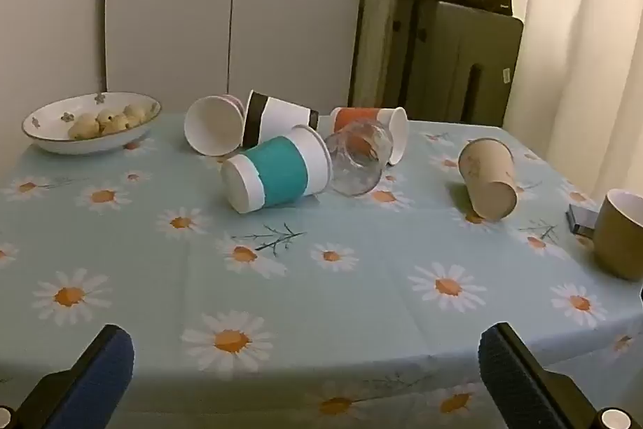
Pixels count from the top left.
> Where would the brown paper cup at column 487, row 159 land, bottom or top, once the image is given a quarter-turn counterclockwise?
top
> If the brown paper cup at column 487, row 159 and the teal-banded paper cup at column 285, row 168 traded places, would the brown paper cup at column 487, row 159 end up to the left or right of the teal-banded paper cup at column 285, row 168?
left
